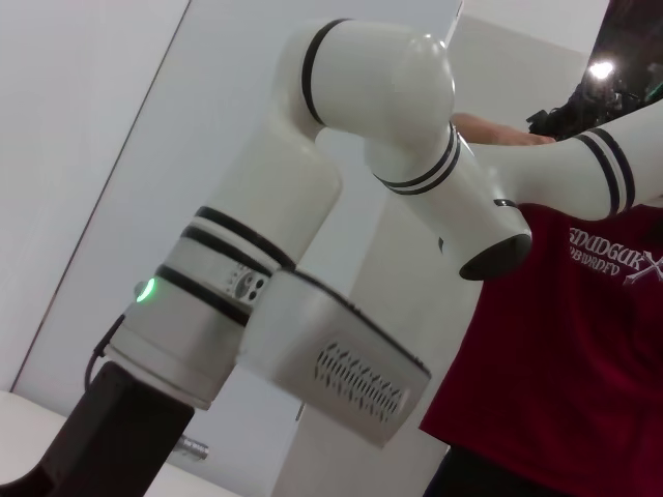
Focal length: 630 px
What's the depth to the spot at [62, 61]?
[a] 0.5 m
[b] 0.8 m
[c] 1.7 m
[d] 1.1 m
b

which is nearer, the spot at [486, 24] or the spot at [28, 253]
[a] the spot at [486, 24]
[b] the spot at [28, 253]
b

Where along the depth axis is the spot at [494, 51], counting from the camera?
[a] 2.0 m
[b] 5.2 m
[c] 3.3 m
a

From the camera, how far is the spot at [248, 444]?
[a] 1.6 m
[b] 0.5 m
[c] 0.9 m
c

